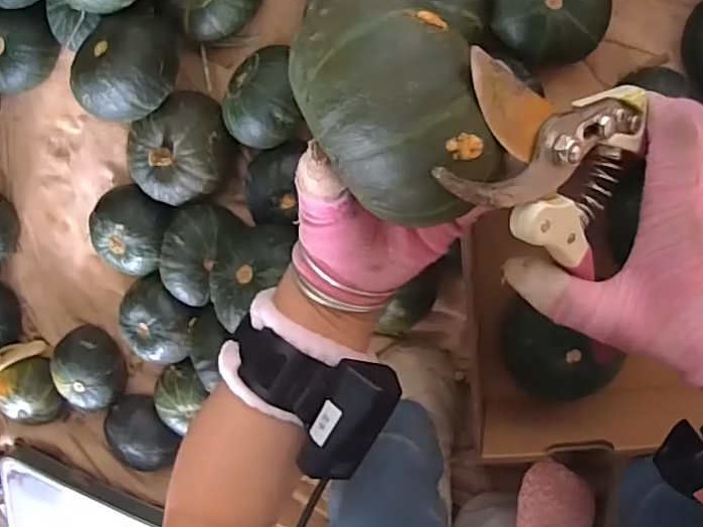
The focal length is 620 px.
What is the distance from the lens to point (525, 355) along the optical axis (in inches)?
18.14

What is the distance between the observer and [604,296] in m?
0.257

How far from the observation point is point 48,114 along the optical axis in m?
0.608

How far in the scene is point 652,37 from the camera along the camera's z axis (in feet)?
1.541

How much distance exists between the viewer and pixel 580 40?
44.4 centimetres

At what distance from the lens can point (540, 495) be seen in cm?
48.8

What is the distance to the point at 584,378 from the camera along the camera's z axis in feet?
1.468

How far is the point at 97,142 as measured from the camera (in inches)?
23.70

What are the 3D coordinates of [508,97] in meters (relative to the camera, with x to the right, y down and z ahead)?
(0.057, -0.059, 0.212)

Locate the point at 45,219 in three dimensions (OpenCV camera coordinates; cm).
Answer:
(-34.6, -5.0, 63.9)

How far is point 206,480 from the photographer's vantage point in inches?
12.94

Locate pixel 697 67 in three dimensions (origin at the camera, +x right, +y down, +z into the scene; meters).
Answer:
(0.290, -0.160, 0.435)

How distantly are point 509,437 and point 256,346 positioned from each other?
281 mm
